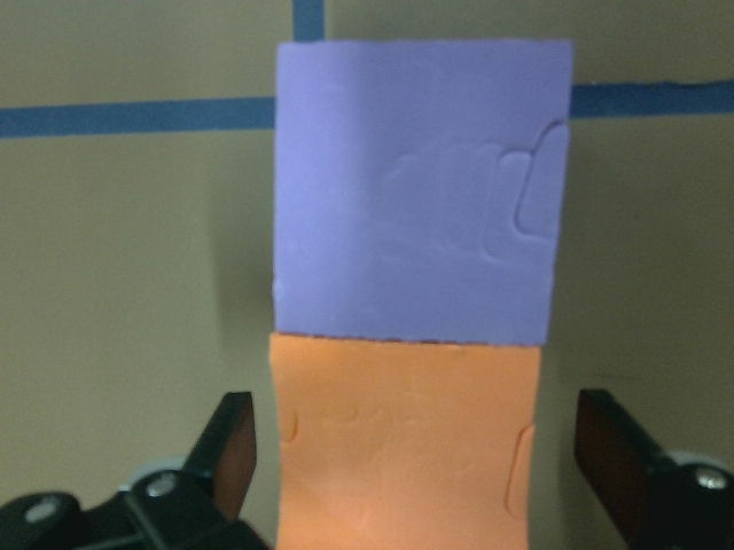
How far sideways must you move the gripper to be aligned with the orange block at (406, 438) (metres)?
0.004 m to the left.
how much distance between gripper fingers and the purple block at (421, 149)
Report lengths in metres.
0.084 m.
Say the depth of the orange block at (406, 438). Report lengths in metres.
0.116 m.
